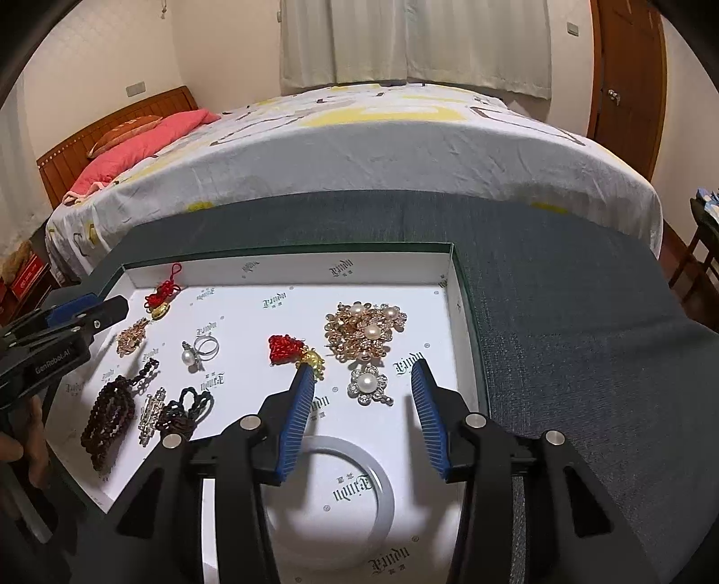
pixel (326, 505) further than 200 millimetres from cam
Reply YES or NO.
NO
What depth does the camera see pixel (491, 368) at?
148 millimetres
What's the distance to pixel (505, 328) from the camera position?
167 millimetres
